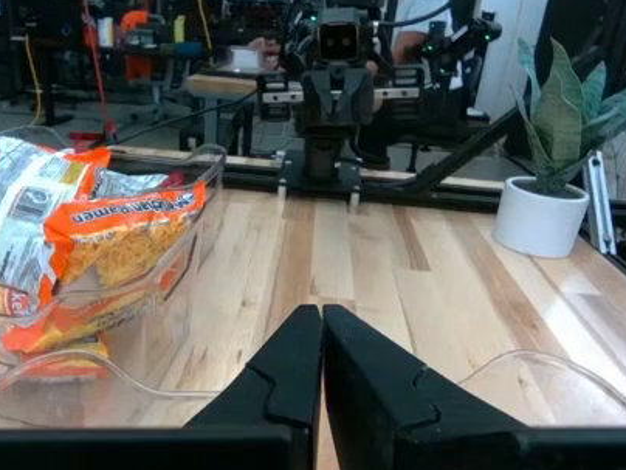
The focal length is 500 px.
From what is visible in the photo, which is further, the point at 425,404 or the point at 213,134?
the point at 213,134

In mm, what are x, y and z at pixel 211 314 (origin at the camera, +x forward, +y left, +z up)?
(441, 91, -70)

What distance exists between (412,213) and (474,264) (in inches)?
6.71

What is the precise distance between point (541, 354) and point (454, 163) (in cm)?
41.4

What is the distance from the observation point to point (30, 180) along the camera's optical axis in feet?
1.24

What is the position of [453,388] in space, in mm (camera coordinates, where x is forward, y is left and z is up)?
(69, -19, -21)

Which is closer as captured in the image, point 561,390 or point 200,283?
point 561,390

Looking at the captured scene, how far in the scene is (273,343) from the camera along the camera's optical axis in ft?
0.28

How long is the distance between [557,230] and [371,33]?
0.33 m

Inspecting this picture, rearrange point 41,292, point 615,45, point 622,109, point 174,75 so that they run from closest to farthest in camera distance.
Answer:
point 41,292 < point 622,109 < point 615,45 < point 174,75

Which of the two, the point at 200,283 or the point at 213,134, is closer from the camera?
the point at 200,283

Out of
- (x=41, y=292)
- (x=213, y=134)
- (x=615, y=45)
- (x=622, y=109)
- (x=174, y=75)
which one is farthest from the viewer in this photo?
(x=174, y=75)

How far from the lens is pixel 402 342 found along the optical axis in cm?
43.5

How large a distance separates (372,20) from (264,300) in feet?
1.19

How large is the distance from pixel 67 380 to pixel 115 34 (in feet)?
14.37

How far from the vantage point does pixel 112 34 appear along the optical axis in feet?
13.29

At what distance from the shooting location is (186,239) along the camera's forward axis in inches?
13.77

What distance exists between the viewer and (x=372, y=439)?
7.0 cm

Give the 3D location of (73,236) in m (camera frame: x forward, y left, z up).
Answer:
(0.272, 0.135, -0.001)

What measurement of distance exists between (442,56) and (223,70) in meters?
0.95

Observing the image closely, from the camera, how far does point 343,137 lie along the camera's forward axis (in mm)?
688

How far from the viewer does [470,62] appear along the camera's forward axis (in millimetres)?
2310

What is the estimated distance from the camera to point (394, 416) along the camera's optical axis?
2.44 inches
